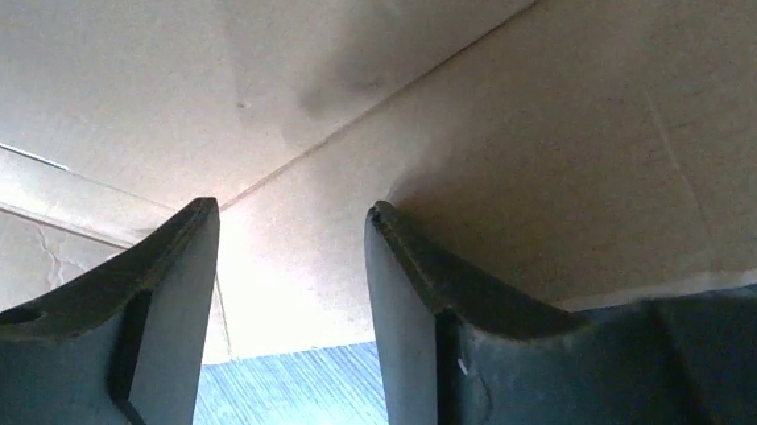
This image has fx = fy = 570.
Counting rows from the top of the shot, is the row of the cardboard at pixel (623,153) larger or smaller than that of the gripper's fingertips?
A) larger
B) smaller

B

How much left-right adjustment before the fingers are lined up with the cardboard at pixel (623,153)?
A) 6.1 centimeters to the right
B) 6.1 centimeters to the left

A

